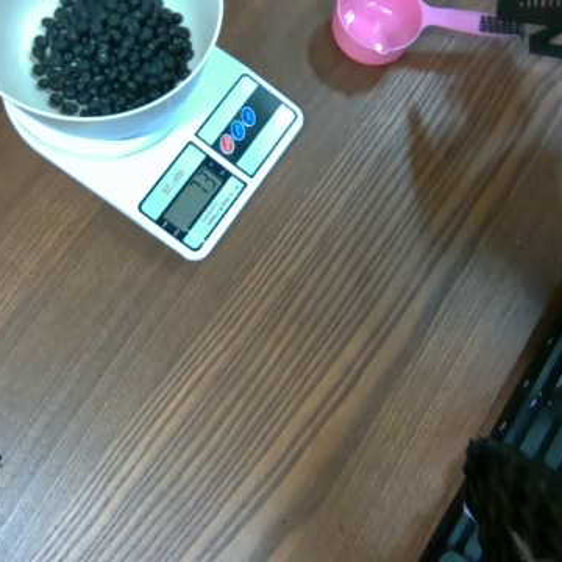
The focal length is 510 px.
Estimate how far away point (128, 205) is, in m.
0.37
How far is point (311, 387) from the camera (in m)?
0.39
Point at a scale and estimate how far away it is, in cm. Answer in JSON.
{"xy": [177, 177], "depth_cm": 37.9}
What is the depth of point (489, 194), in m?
0.43
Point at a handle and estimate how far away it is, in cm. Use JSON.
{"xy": [465, 25], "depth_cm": 41.7}
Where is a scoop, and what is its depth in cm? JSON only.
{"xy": [378, 25], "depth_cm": 41.8}
